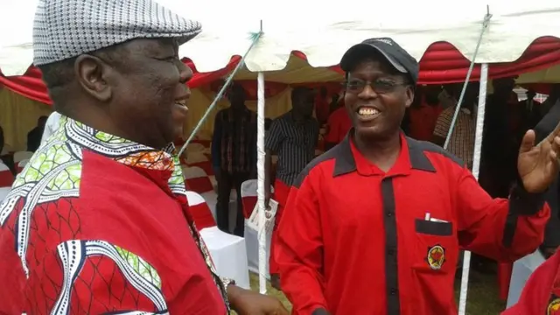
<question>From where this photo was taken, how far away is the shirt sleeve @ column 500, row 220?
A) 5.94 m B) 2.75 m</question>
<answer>B</answer>
